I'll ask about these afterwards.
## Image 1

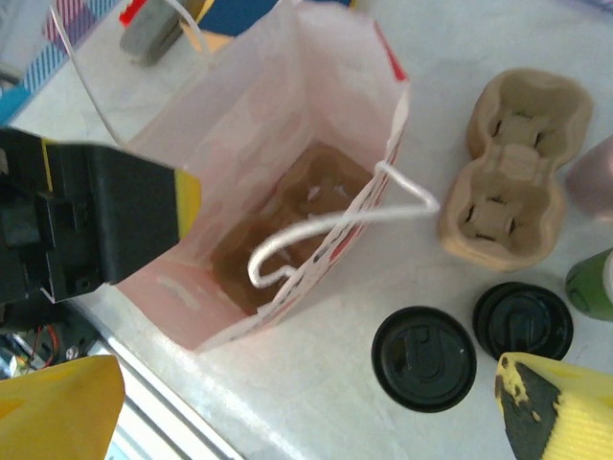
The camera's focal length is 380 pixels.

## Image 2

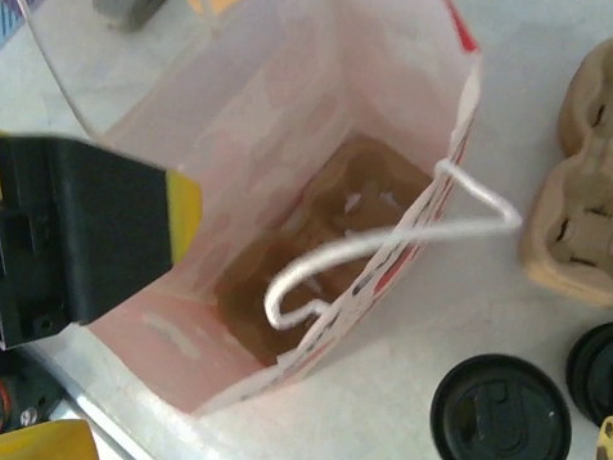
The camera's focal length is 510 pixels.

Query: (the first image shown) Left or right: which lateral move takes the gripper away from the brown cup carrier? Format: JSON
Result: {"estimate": "left"}
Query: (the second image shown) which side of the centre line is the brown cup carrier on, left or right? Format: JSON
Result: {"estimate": "right"}
